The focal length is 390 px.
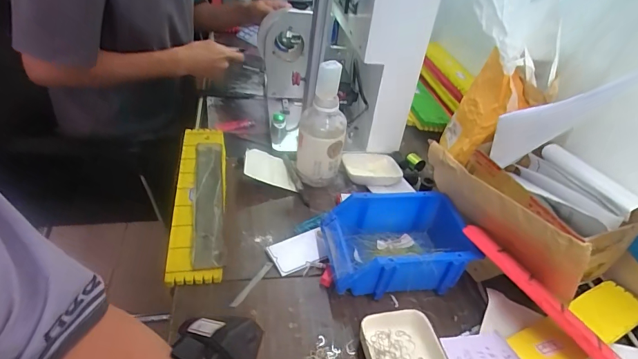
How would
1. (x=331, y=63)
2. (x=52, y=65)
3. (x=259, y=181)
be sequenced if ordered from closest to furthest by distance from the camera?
(x=331, y=63)
(x=259, y=181)
(x=52, y=65)

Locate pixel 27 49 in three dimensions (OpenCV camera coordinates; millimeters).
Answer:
(-534, -238, 712)

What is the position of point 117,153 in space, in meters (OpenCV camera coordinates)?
(-0.407, -0.052, 0.786)

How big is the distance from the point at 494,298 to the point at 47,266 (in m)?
0.470

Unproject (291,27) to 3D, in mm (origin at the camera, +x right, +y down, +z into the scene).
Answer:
(-62, -336, 862)

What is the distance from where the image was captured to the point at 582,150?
0.568m

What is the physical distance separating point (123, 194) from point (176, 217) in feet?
1.148

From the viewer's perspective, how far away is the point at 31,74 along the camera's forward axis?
72.4cm

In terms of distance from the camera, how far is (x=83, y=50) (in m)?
0.727

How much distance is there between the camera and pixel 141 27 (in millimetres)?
768

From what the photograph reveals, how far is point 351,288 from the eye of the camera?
0.485 metres

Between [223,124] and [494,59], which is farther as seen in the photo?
[223,124]

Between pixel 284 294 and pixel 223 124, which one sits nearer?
pixel 284 294

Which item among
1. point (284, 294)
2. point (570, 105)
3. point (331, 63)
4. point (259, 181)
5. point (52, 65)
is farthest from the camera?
point (52, 65)

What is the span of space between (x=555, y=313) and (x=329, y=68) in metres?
0.417

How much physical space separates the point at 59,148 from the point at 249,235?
48.2cm

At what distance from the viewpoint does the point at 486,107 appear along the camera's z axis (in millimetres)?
588

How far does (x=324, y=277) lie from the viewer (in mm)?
511

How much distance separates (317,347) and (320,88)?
0.383 meters

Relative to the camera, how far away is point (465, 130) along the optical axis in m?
0.645

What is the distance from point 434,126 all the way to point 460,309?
0.414 meters

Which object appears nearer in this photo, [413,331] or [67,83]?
[413,331]

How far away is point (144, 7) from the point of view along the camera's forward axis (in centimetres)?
74.8
